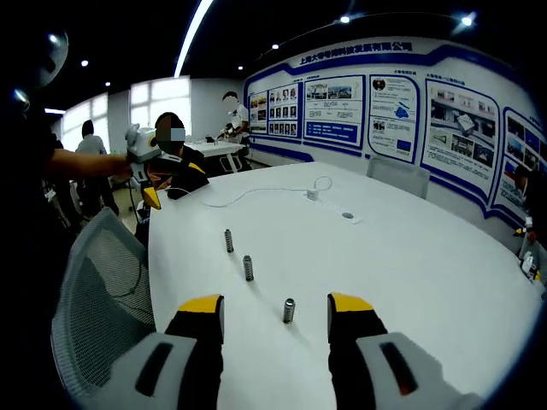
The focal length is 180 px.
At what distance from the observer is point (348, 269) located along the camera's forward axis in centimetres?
35.4

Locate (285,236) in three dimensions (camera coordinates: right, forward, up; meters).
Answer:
(0.024, 0.469, -0.065)

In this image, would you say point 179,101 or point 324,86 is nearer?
point 324,86

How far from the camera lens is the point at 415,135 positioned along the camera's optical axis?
1416mm

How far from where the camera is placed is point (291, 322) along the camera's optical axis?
24.9 centimetres

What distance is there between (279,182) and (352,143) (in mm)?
1861

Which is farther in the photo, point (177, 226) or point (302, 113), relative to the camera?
point (302, 113)

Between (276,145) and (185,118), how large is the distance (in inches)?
98.35

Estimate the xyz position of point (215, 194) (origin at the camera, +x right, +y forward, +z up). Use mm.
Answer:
(-257, 732, 72)

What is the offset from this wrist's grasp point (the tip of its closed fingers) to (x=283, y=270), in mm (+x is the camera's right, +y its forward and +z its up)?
(10, 233, -60)

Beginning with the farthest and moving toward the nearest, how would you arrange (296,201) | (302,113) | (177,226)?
(302,113) → (296,201) → (177,226)

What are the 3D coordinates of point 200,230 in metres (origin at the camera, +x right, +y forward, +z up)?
(-0.218, 0.484, -0.054)

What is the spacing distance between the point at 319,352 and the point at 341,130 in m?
2.63

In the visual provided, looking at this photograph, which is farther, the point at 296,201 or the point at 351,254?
the point at 296,201

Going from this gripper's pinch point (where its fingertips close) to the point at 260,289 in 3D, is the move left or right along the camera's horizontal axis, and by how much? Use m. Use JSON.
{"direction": "left", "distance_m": 0.034}

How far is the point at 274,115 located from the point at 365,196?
11.003ft

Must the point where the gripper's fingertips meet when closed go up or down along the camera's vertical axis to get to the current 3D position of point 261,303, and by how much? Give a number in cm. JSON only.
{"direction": "down", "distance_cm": 9.8}

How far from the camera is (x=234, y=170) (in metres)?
2.37

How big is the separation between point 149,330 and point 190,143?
3.93 m

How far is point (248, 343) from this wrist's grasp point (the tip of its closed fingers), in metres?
0.17

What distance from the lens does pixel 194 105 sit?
3678 mm

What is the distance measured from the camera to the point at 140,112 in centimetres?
296.1

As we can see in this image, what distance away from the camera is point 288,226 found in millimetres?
509

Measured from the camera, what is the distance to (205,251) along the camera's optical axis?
402mm

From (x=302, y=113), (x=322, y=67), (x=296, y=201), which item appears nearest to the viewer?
(x=296, y=201)

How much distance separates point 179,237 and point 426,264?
678 mm

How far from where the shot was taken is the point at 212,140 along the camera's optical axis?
3162 mm
